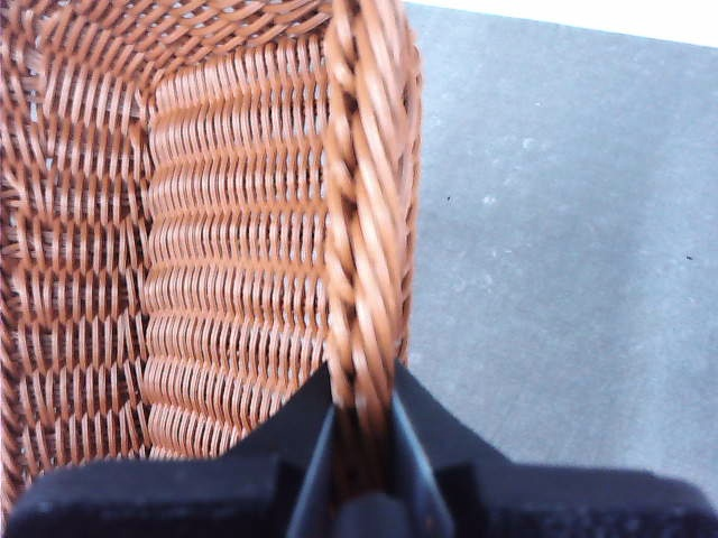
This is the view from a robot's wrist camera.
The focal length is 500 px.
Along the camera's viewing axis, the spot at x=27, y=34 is 192 mm out.
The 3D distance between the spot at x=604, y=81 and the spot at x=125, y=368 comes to 564 mm.
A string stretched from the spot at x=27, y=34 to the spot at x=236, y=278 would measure 122 mm.
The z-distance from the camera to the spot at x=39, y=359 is 211 mm.
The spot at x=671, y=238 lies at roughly 468 mm from the camera.
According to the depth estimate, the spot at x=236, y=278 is 201 mm from the camera.
